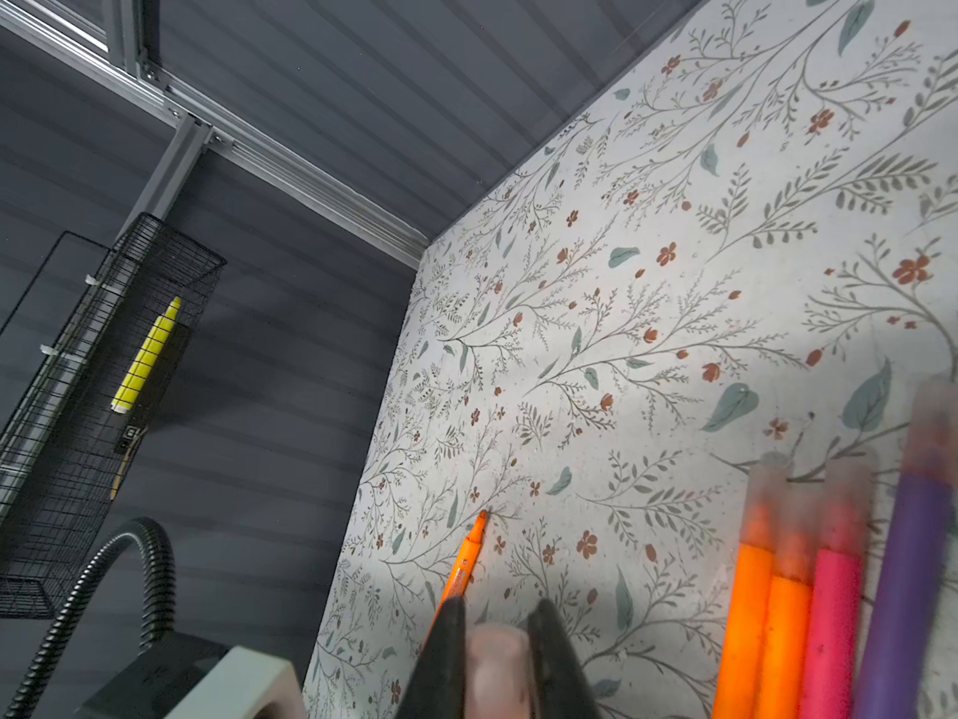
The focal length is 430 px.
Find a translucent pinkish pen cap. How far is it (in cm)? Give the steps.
Position in the image: (846, 481)
Opposite edges: (841, 553), (852, 457)
Span in the image = √((852 - 841)² + (553 - 457)²) = 97 px
True span ≈ 3.9 cm
Distance = focal length · true span / span in the image = 430 · 3.9 / 97 = 17.3 cm
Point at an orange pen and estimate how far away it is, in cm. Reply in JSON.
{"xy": [769, 473], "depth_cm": 20.5}
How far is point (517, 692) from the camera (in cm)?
6.6
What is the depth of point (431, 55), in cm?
51.7
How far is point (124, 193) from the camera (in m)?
0.58
